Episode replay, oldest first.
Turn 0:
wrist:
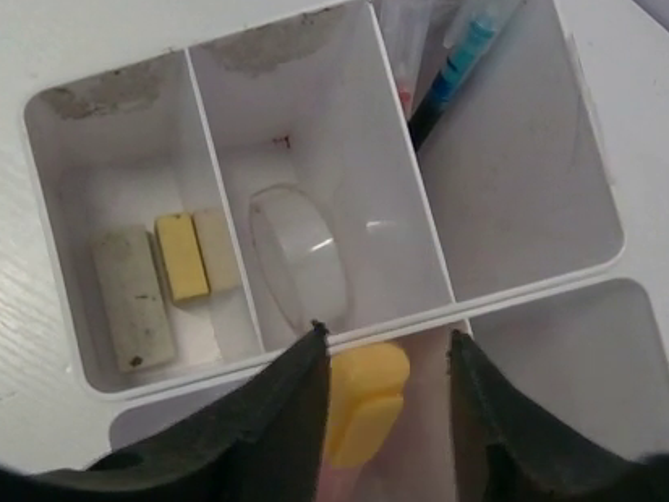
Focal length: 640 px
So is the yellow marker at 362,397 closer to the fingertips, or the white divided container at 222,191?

yellow marker

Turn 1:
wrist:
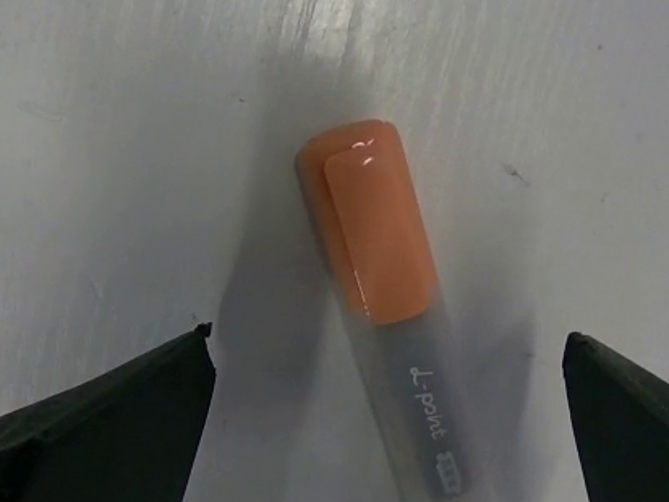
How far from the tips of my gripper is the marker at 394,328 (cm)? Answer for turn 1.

0.5

